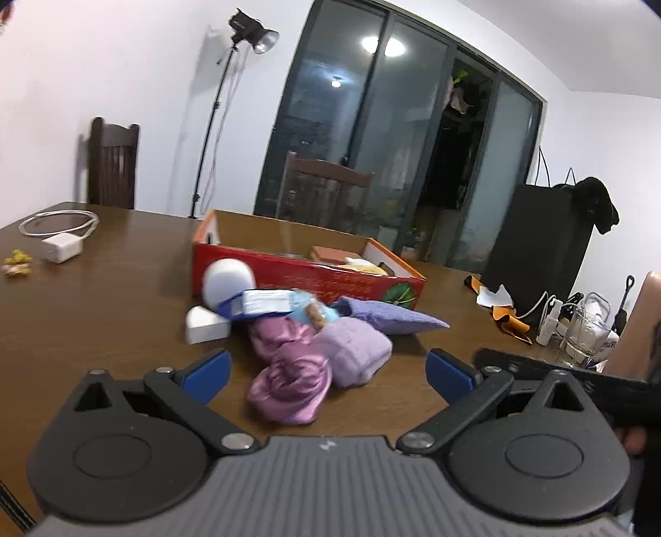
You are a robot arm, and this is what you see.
What's the range from the camera to the spot at pixel (262, 87)?
A) 1.13 metres B) 0.77 metres C) 1.66 metres D) 0.53 metres

C

Which is closer to the camera if you compare the spot at pixel (462, 386) and the spot at pixel (307, 432)?
A) the spot at pixel (462, 386) B) the spot at pixel (307, 432)

A

What's the camera's distance to the spot at pixel (547, 219)?
A) 0.60 metres B) 1.14 metres

A

Camera distance of the spot at pixel (527, 160)?
A) 2.33 metres B) 1.33 metres C) 0.76 metres

A

Compute the depth of the spot at pixel (392, 136) in camera coordinates.
A) 2.10 metres B) 1.11 metres C) 0.31 metres D) 0.58 metres

A

Range to the spot at pixel (453, 124)?
A) 1.14 metres B) 1.73 metres C) 0.76 metres D) 2.60 metres

D

